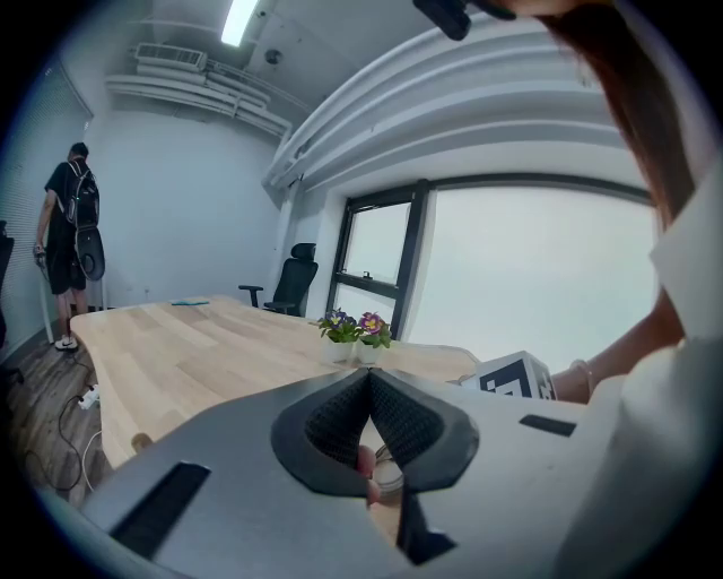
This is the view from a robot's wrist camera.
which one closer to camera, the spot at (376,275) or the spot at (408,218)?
The nearer one is the spot at (408,218).
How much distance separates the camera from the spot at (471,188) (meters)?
It's 0.97 meters away.
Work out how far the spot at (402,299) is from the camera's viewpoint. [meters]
Roughly 1.22 meters.
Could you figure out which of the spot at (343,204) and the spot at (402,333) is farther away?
The spot at (343,204) is farther.
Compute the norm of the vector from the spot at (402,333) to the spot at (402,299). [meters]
Straight line: 0.27 meters.
